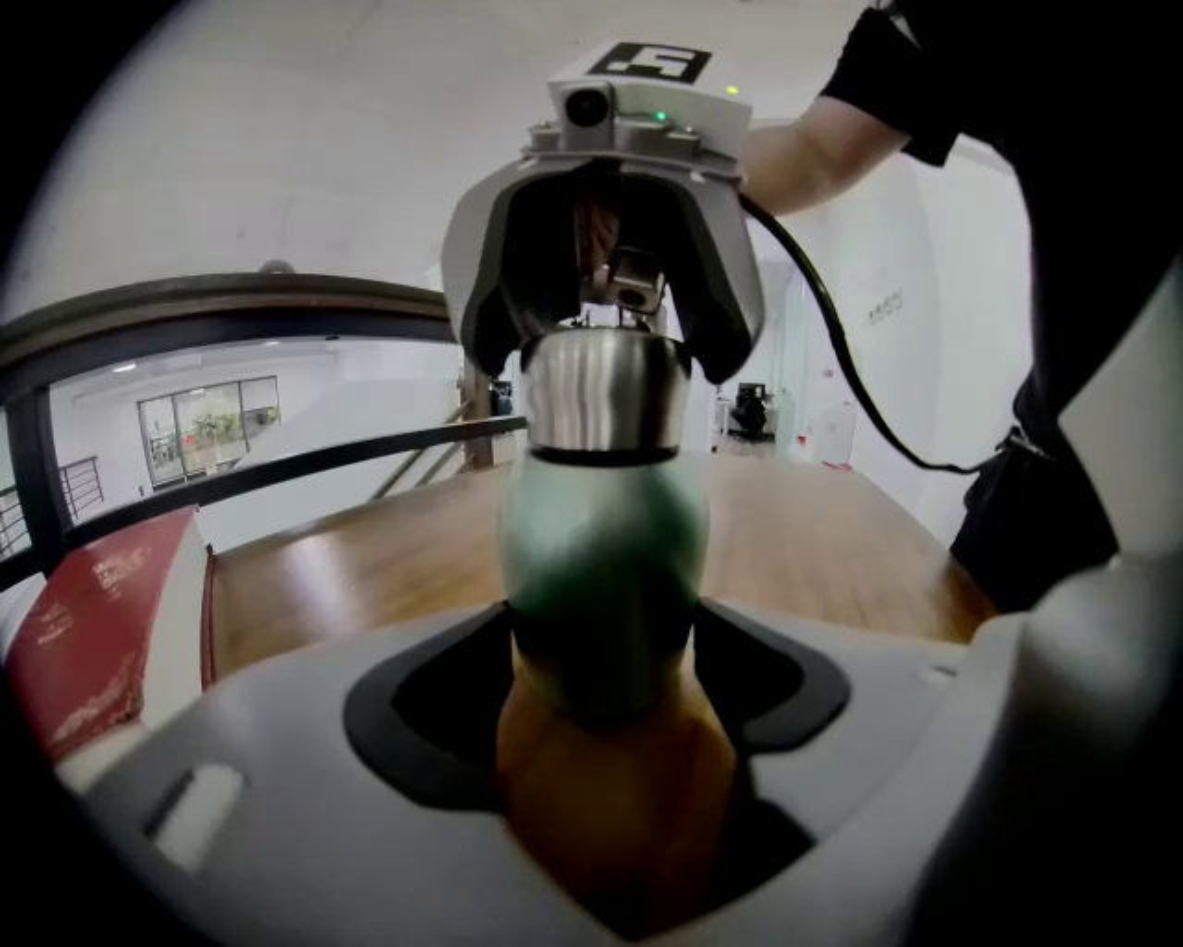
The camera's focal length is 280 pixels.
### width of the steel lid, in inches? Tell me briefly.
Something like 2 inches.

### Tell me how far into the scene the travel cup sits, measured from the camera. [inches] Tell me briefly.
About 3 inches.

